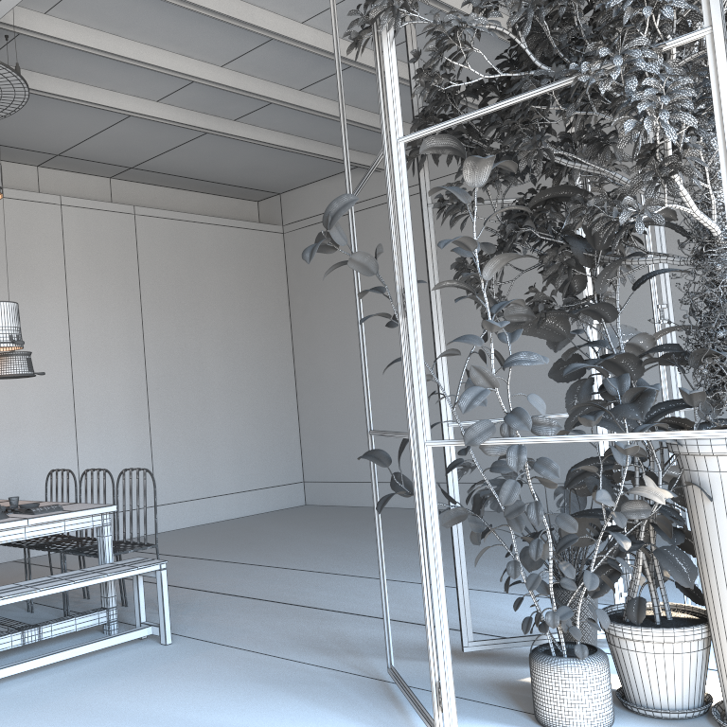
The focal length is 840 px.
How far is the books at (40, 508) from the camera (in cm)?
516.3
